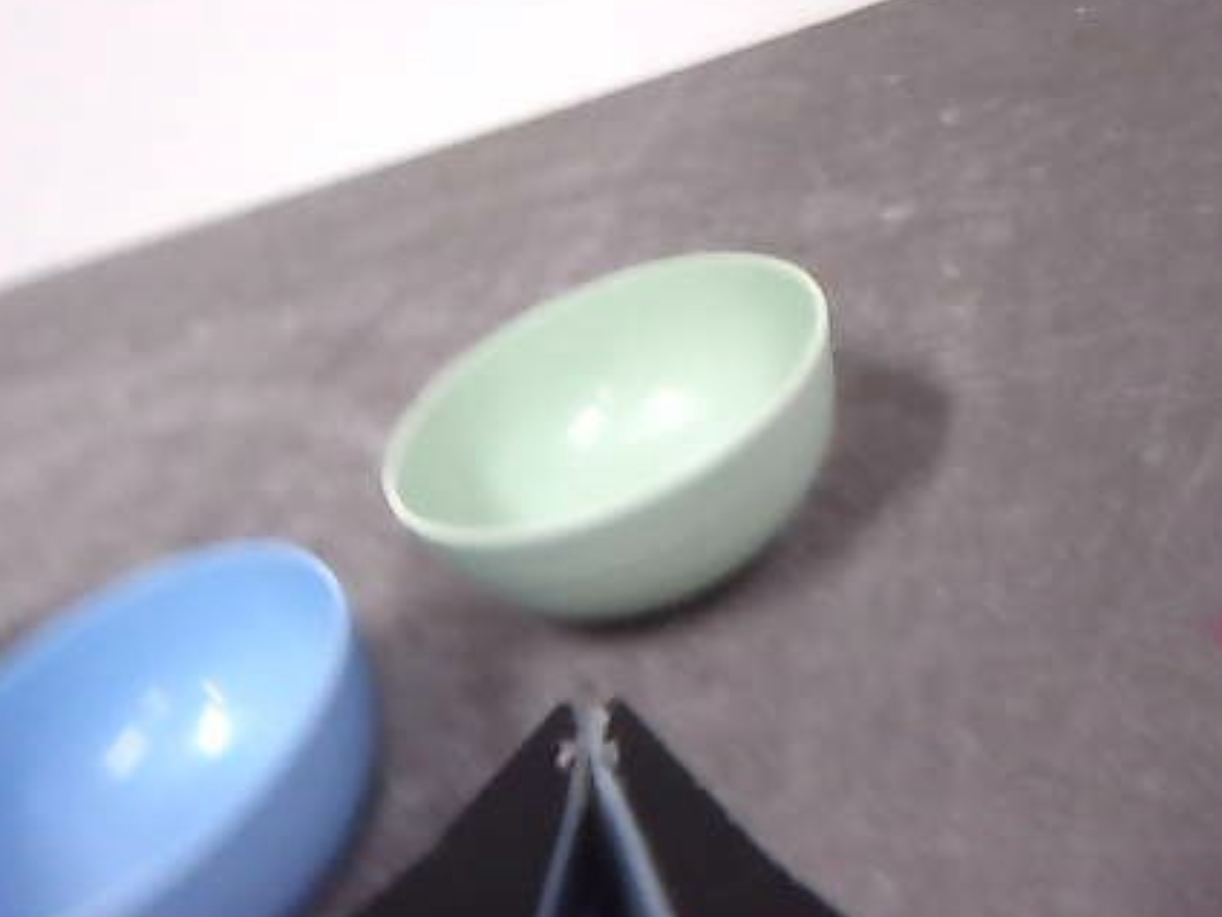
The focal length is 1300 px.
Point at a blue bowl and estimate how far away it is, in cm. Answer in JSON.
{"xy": [128, 805], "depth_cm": 38.0}
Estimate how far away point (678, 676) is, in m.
0.346
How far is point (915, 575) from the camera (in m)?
0.339
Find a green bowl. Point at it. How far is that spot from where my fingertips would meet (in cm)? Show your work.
Where the fingertips would meet: pixel (589, 736), depth ≈ 13.4 cm
Green bowl: pixel (615, 448), depth ≈ 43.3 cm
Forward = object depth − fingertip depth = 43.3 − 13.4 = 29.9 cm
Right of the fingertips ≈ 0.8 cm
Down from the fingertips ≈ -3.8 cm
Distance = √(forward² + right² + down²) = √(29.9² + 0.8² + (-3.8)²) = 30.2 cm
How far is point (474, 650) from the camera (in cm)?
39.4
